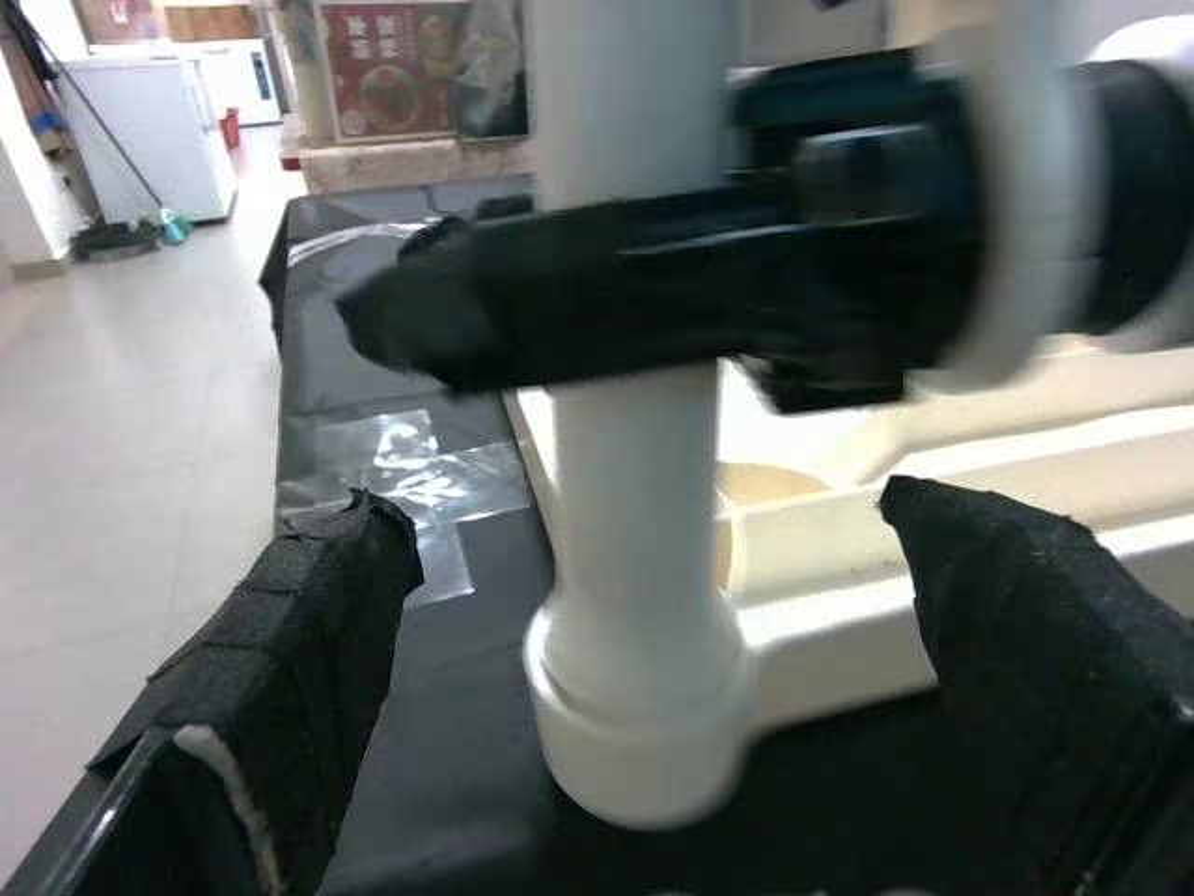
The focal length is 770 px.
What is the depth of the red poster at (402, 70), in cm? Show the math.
Real size ≈ 18.1 cm
Endpoints: (329, 70), (454, 70)
Apparent size = 454 - 329 = 125 px
Distance from the camera = focal length × real size / apparent size = 770 × 18.1 / 125 = 111.5 cm
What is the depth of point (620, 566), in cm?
17.7
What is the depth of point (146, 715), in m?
0.061
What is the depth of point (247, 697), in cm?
6.2
